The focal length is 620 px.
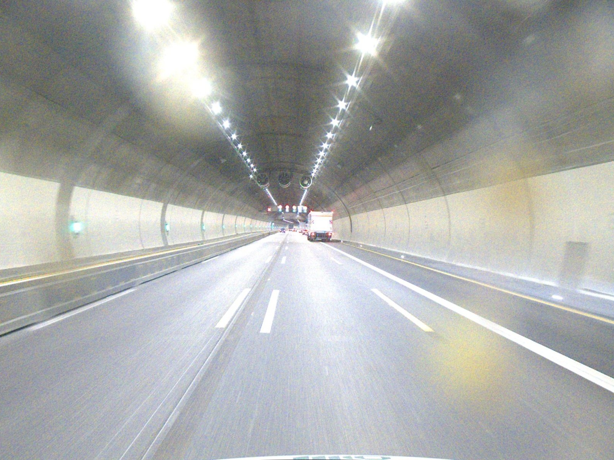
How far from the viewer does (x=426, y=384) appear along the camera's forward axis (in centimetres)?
622

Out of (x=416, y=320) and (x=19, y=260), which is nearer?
(x=416, y=320)

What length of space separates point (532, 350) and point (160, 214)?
38.9m

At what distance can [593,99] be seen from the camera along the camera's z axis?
13.4 metres

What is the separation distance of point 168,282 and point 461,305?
8206 mm

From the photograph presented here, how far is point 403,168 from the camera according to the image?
34393 mm

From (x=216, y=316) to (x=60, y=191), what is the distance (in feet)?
54.7

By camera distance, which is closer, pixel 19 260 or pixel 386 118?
pixel 19 260

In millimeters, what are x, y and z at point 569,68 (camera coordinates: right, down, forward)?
(5718, -3360, 13460)

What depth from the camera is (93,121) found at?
24.0m

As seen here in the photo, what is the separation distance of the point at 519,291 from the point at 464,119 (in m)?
7.41

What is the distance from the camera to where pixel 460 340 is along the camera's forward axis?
28.5 ft

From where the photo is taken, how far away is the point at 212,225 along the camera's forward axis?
74250 mm

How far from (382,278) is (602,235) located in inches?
264

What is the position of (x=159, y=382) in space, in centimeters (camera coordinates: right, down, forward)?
(-147, 146, 621)

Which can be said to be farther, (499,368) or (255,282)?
(255,282)

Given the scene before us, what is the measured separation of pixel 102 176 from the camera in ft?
96.0

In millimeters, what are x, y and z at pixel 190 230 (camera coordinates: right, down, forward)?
(-10875, 11, 58019)

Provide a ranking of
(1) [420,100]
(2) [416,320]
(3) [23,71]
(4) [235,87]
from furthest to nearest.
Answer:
(4) [235,87]
(1) [420,100]
(3) [23,71]
(2) [416,320]

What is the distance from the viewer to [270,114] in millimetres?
37757

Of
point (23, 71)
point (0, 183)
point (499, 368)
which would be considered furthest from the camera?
point (0, 183)

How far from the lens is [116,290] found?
1408cm

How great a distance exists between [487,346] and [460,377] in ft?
6.04
